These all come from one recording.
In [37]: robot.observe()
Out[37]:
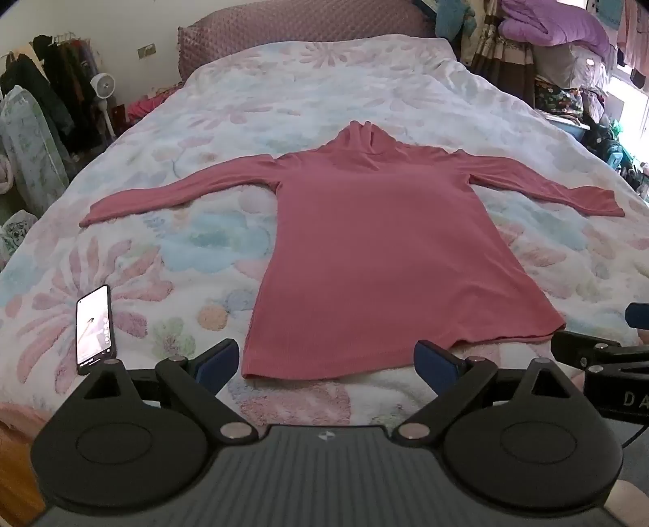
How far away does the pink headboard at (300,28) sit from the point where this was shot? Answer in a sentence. From the look of it, the pink headboard at (300,28) is 158.3 centimetres from the camera.
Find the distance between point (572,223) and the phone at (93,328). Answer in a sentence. distance from point (572,223) to the phone at (93,328) is roughly 84.0 centimetres
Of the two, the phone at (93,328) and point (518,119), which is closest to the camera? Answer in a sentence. Of the phone at (93,328) and point (518,119), the lower depth value goes to the phone at (93,328).
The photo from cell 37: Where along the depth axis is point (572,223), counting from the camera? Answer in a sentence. From where the picture was taken, point (572,223) is about 43.6 centimetres away.
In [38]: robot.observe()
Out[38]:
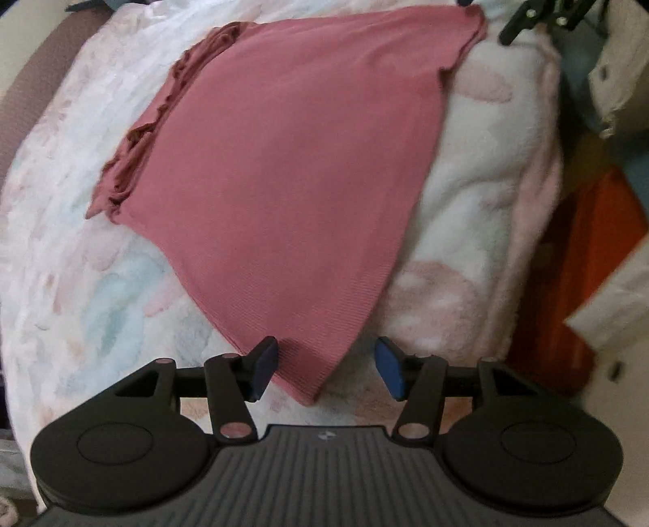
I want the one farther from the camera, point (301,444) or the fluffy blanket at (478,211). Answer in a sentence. Depth comparison of point (301,444) and the fluffy blanket at (478,211): the farther is the fluffy blanket at (478,211).
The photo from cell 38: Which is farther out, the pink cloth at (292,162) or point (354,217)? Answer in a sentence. Between the pink cloth at (292,162) and point (354,217), the more distant from the lens is the pink cloth at (292,162).
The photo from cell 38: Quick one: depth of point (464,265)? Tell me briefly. Point (464,265) lies at roughly 14.2 centimetres from the camera.
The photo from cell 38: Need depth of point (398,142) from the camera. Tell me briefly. The camera is separated from point (398,142) by 17.1 centimetres.
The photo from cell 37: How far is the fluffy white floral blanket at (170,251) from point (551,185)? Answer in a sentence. The vector from the fluffy white floral blanket at (170,251) to point (551,185) has a length of 80.6 centimetres.
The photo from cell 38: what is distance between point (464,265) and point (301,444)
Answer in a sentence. In the real scene, point (464,265) and point (301,444) are separated by 12.1 centimetres, point to point.
